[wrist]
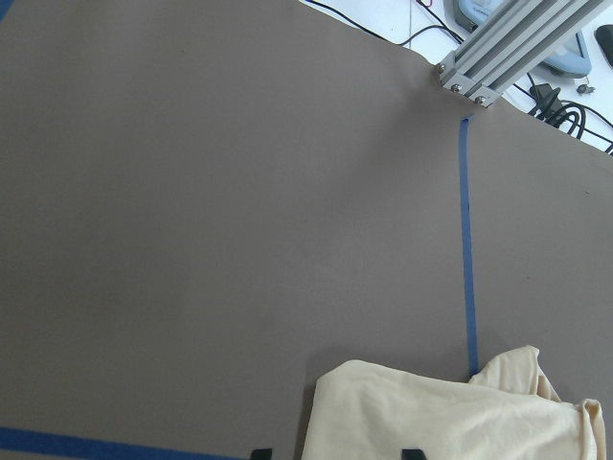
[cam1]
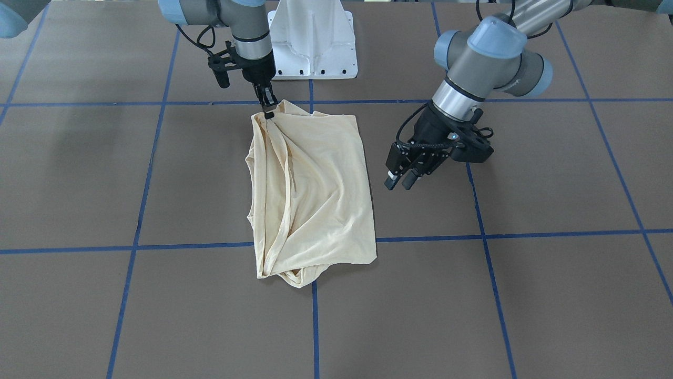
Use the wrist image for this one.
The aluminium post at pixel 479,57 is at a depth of 17.0 inches.
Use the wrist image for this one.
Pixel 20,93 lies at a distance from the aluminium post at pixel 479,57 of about 15.3 inches.
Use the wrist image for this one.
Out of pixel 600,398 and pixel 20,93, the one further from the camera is pixel 600,398.
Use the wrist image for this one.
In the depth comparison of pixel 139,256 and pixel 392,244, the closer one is pixel 139,256.
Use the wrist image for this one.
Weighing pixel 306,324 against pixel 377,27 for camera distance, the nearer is pixel 306,324.
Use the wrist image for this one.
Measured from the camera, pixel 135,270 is 10.8 inches away.
